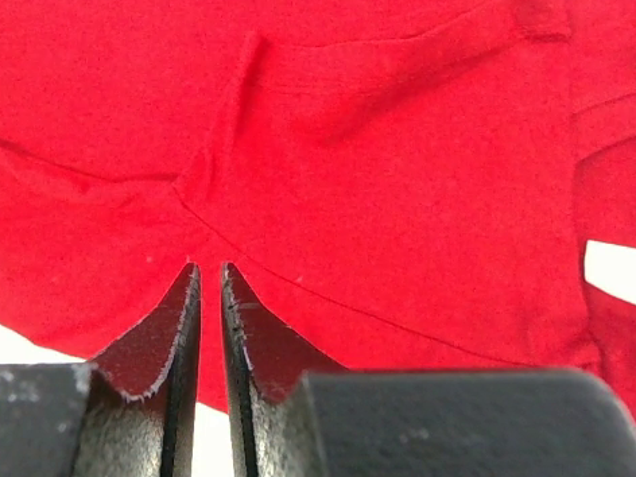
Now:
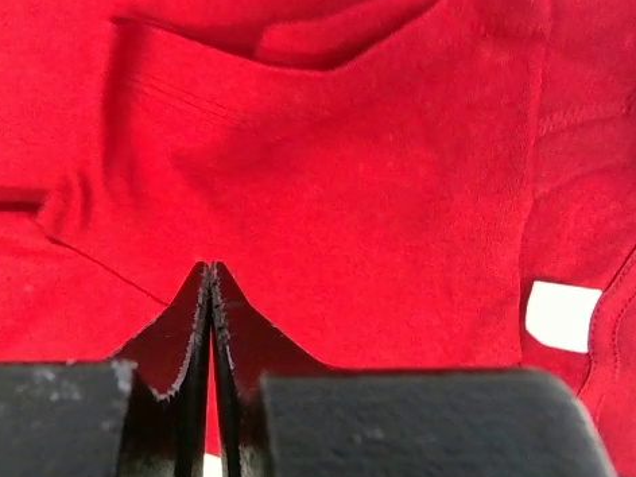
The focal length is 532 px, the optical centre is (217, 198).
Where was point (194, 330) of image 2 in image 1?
on the gripper
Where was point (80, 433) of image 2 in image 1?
on the gripper
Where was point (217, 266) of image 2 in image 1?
on the gripper
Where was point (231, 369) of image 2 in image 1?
on the gripper
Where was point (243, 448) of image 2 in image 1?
on the gripper
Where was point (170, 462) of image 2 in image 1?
on the gripper
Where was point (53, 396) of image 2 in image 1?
on the gripper
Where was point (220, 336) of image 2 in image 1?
on the gripper
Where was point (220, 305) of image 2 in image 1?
on the gripper
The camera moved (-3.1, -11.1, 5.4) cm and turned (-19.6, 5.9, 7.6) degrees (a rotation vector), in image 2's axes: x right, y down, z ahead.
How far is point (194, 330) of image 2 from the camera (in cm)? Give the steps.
In image 1: it moves with the camera, so can't triangulate
Estimated depth ≈ 9.4 cm
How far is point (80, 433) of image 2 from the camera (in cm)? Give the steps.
In image 1: it moves with the camera, so can't triangulate
Estimated depth ≈ 3.1 cm
